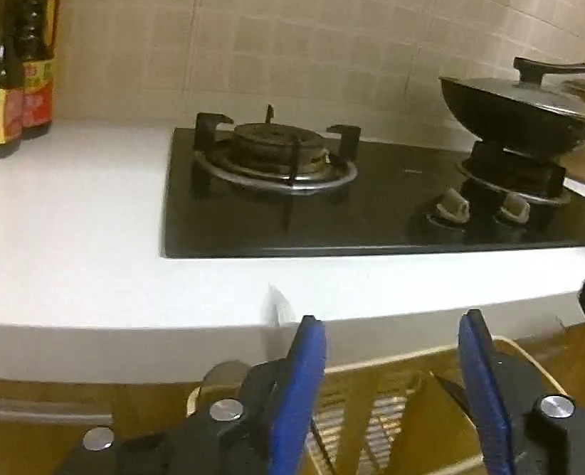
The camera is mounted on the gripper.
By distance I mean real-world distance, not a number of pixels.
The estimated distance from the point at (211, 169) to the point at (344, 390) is 36.8 centimeters.
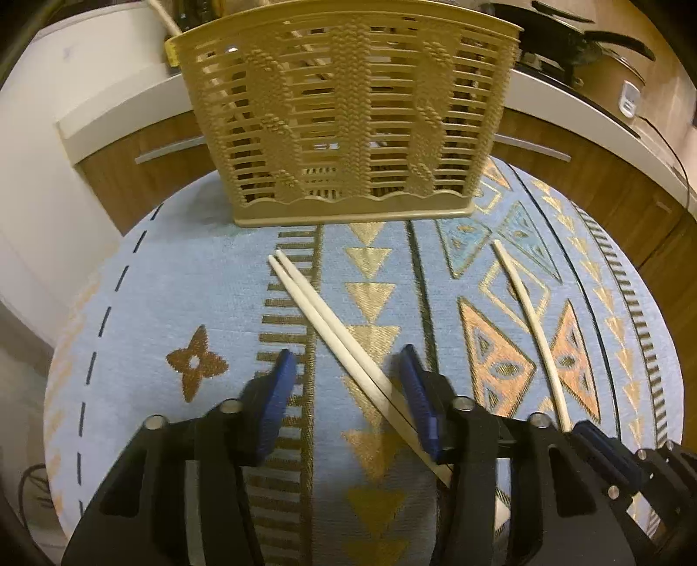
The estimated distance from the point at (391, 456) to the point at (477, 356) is 6.7 centimeters.
